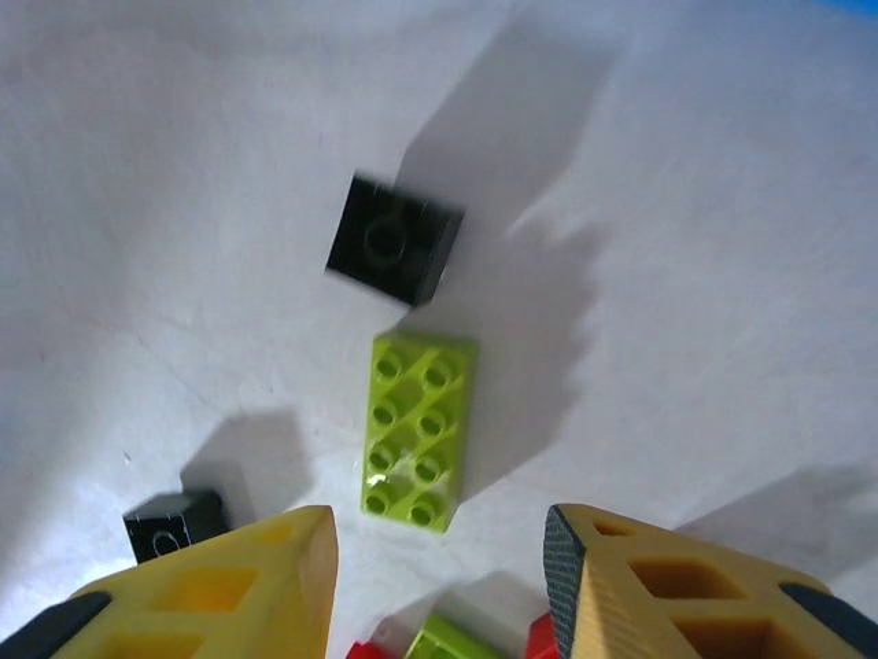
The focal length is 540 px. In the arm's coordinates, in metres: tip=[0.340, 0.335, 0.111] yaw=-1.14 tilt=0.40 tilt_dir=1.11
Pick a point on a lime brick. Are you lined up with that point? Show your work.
Lime brick: pixel (420, 429)
Going straight down, the gripper lands at: (512, 393)
Offset right in the image ≈ -0.027 m
Offset up in the image ≈ -0.008 m
Image right, in the arm's axes = (cos(yaw), sin(yaw)) = (cos(-1.14), sin(-1.14)) = (0.418, -0.909)
Image up, in the arm's axes = (-sin(yaw), cos(yaw)) = (0.909, 0.418)
Move = offset right × image right + offset up × image up = -0.027 × (0.418, -0.909) + (-0.008) × (0.909, 0.418) = (-0.019, 0.021) m
Goal = tip + move = (0.340, 0.335) + (-0.019, 0.021) = (0.321, 0.356) m
Distance to move = √((-0.019)² + 0.021²) = 0.028 m
Lined up (within 0.02 m)? 0.028 ≥ 0.02, so no
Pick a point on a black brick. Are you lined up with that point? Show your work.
Black brick: pixel (394, 258)
Going straight down, the gripper lands at: (512, 393)
Offset right in the image ≈ -0.033 m
Offset up in the image ≈ 0.046 m
Image right, in the arm's axes = (cos(yaw), sin(yaw)) = (cos(-1.14), sin(-1.14)) = (0.418, -0.909)
Image up, in the arm's axes = (-sin(yaw), cos(yaw)) = (0.909, 0.418)
Move = offset right × image right + offset up × image up = -0.033 × (0.418, -0.909) + 0.046 × (0.909, 0.418) = (0.028, 0.049) m
Goal = tip + move = (0.340, 0.335) + (0.028, 0.049) = (0.368, 0.384) m
Distance to move = √(0.028² + 0.049²) = 0.056 m
Lined up (within 0.02 m)? 0.056 ≥ 0.02, so no
